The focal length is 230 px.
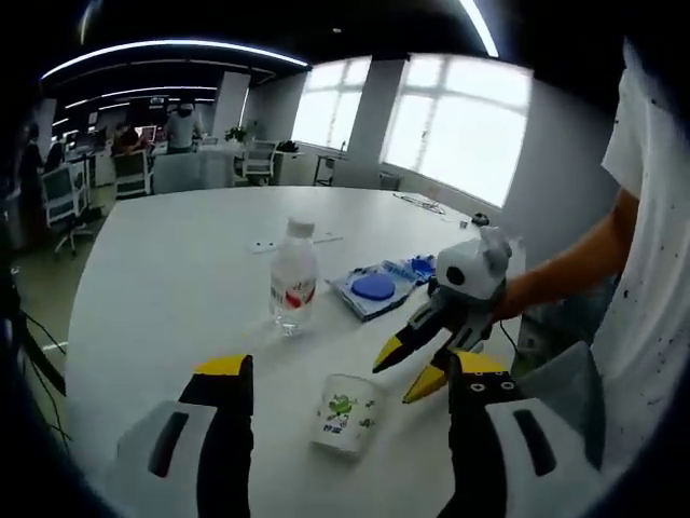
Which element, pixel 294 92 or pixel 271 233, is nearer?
pixel 271 233

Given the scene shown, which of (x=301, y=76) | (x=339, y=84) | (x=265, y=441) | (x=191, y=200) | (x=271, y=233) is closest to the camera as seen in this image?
(x=265, y=441)

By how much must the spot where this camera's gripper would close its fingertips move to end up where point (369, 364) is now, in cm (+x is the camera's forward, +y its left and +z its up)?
(17.8, -2.9, -10.6)

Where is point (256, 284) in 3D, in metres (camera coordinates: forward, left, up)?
(0.398, 0.178, -0.052)

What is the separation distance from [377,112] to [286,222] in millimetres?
2877

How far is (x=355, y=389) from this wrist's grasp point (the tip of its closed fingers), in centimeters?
11.1

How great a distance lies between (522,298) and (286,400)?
32.1 centimetres

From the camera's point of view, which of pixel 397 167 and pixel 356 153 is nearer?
pixel 397 167

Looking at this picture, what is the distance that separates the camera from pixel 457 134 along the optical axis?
2.143 metres

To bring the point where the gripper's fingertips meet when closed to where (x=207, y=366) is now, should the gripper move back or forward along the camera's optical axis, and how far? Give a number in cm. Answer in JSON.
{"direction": "back", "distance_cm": 4.8}

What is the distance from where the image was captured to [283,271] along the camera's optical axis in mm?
265

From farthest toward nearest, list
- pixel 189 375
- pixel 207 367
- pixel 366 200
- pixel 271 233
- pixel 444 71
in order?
1. pixel 444 71
2. pixel 366 200
3. pixel 271 233
4. pixel 189 375
5. pixel 207 367

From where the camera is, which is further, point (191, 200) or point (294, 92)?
point (294, 92)

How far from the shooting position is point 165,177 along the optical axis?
0.729 meters

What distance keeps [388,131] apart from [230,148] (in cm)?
224.5

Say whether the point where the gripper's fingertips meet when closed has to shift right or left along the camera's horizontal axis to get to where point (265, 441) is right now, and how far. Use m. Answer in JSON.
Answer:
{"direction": "left", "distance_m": 0.087}

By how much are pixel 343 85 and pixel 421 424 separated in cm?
428.6

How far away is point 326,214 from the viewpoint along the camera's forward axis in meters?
0.855

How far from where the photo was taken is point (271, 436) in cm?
17.4

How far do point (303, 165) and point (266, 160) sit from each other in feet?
2.074

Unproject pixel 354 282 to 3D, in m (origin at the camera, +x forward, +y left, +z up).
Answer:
(0.470, -0.006, -0.053)

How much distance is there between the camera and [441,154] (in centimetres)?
235.0

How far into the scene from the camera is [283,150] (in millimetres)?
3236

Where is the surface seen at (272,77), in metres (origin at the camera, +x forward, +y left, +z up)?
(4.274, 2.056, 4.666)

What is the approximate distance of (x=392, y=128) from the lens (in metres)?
2.709

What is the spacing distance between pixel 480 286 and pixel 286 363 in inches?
10.02

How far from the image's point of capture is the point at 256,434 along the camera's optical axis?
17.1 cm
